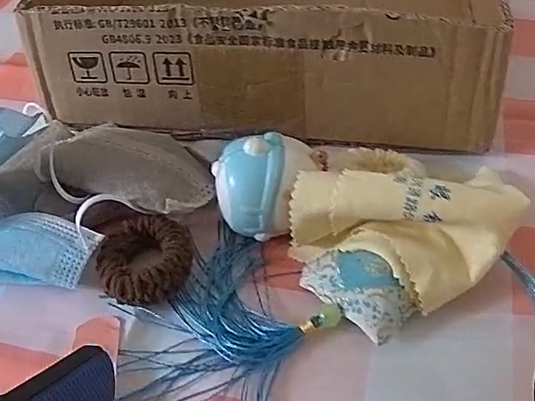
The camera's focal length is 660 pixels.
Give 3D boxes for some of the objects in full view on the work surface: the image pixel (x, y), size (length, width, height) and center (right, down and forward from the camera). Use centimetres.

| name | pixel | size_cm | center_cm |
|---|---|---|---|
| blue round toy | [255, 176] | [4.4, 2.7, 4.3] | [0.0, -0.2, 28.4] |

